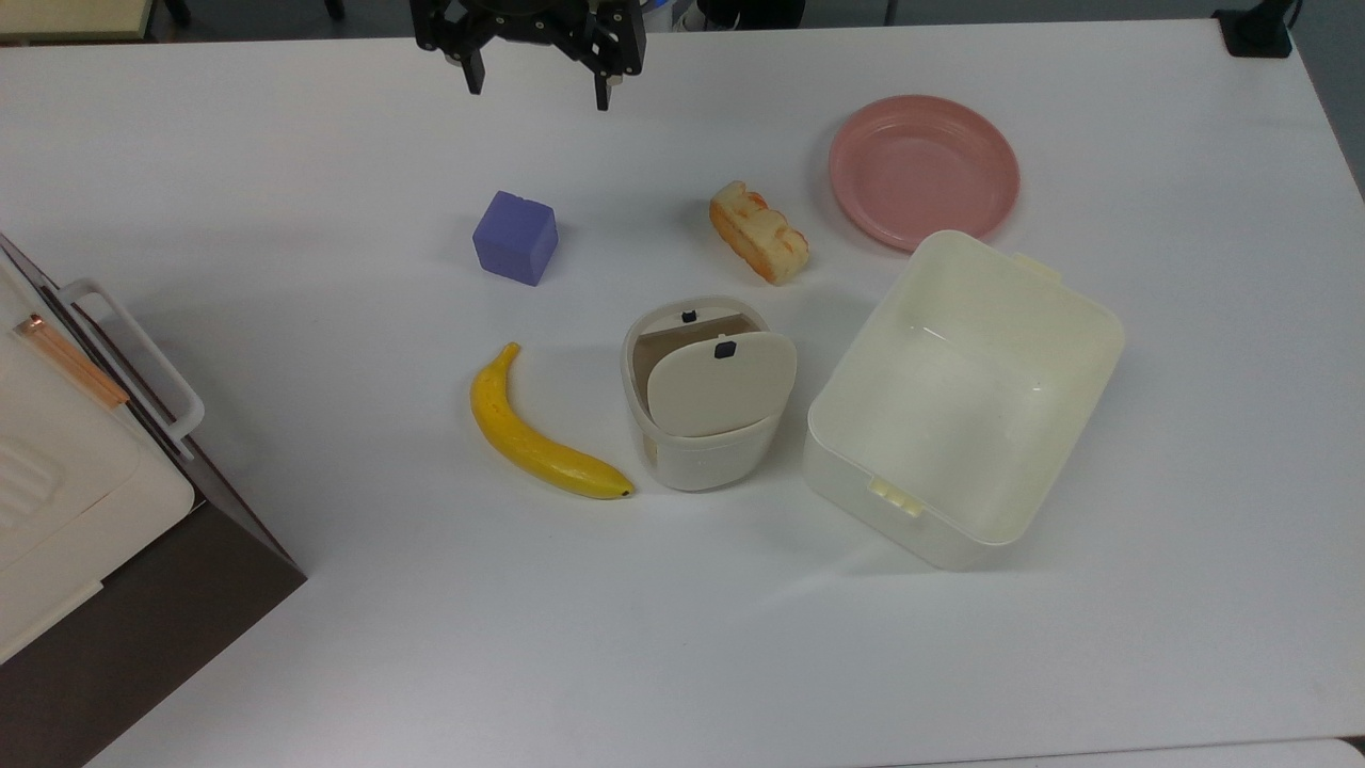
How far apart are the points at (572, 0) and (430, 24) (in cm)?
10.3
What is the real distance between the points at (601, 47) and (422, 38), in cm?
12.0
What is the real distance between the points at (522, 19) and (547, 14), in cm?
1.9
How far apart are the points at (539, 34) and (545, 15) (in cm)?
1.2
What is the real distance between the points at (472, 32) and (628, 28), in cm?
10.3
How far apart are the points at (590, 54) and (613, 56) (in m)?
0.019
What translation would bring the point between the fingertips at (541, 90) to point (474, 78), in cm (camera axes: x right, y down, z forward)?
-4.5, -0.3, -1.8
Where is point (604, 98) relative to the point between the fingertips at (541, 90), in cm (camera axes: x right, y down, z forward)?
4.7, 1.1, -1.7
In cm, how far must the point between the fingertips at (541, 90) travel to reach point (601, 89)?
5.6
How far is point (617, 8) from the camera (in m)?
0.589
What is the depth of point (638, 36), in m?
0.635
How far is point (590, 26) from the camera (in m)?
0.631
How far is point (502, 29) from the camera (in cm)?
60.7
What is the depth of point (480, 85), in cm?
68.7
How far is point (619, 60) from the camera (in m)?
0.629
